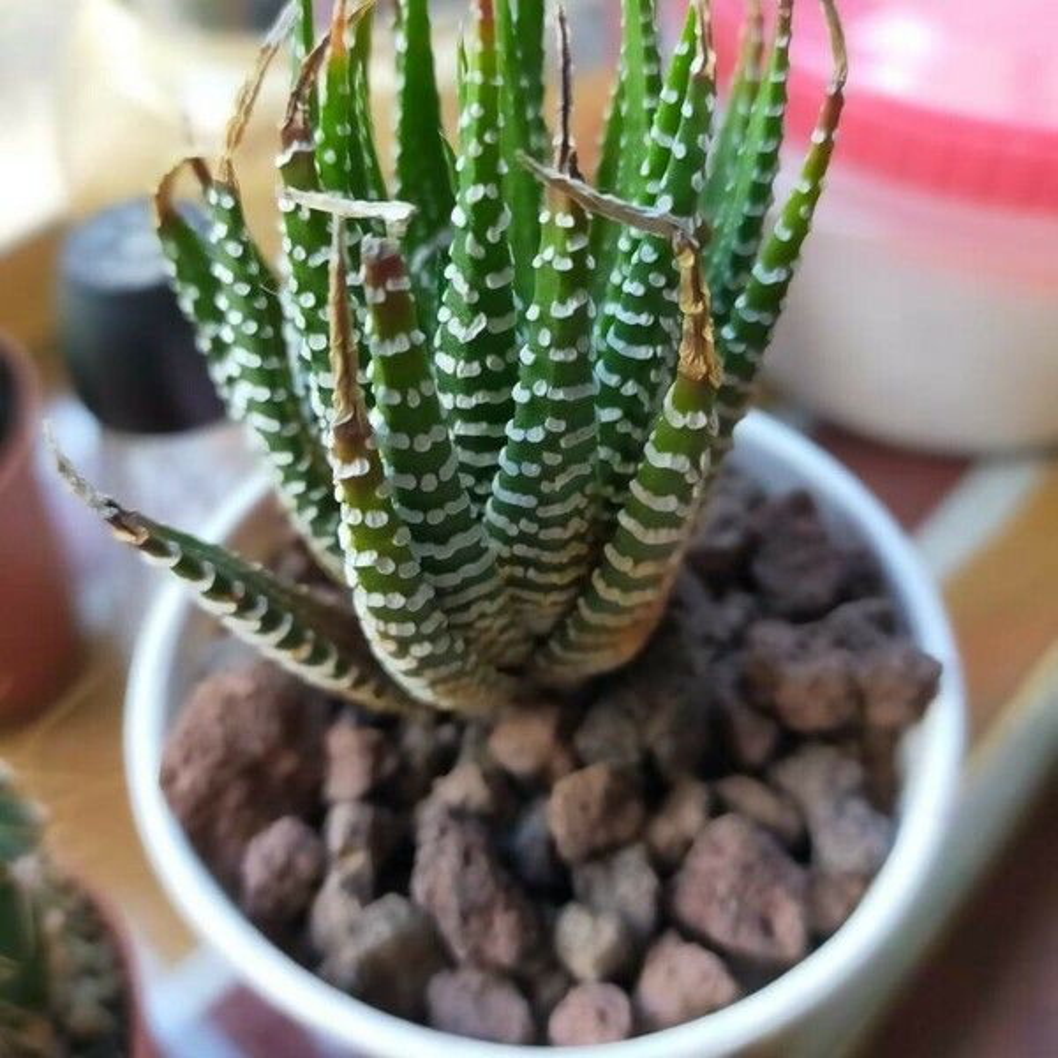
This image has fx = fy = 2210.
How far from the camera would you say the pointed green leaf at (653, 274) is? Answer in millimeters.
226
